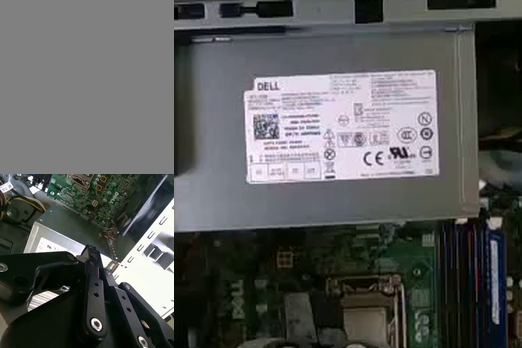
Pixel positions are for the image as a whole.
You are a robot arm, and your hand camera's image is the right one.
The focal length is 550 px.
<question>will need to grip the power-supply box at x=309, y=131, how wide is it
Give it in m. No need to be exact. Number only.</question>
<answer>0.08</answer>
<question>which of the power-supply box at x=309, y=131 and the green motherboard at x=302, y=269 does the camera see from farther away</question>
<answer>green motherboard</answer>
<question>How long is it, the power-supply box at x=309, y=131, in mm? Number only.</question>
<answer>120</answer>
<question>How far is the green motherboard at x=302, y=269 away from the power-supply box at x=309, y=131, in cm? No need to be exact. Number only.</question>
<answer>17</answer>
